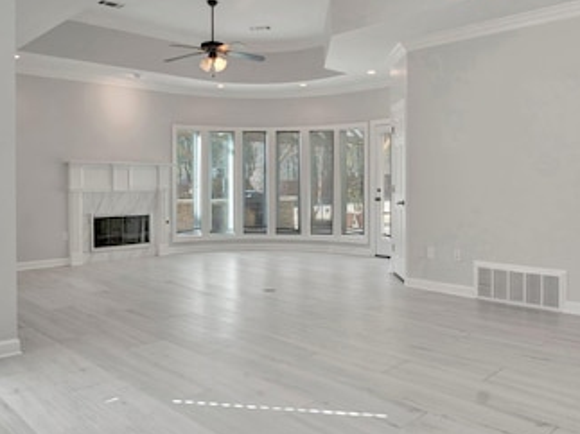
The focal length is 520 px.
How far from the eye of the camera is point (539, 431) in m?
2.57

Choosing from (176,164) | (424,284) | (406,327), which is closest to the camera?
(406,327)

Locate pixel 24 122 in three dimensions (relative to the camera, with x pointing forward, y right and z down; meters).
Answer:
(7.28, -3.75, -1.34)

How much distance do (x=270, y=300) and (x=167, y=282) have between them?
1.63m

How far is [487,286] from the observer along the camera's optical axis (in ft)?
17.8

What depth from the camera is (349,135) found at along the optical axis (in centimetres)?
919

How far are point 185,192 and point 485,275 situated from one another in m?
5.64

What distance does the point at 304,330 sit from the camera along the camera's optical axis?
4.31 metres

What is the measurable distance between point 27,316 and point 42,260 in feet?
9.84

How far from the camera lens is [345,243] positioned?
30.3 ft

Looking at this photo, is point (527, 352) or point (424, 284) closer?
point (527, 352)

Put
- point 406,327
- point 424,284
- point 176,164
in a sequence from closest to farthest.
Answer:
1. point 406,327
2. point 424,284
3. point 176,164

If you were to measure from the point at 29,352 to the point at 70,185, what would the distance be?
4.44 metres

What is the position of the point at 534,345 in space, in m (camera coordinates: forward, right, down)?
(3.93, 1.80, 0.94)

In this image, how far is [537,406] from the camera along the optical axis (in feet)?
9.38

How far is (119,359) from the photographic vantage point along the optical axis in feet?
11.8

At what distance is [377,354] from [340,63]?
4.51 m

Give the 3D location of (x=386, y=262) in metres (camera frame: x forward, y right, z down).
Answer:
(8.18, 1.50, 0.70)

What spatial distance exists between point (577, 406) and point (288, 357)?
174 cm

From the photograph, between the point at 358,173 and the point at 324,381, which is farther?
the point at 358,173

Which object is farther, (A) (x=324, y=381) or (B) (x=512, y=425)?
(A) (x=324, y=381)

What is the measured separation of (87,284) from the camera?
247 inches

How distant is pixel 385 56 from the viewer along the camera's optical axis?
6.69m
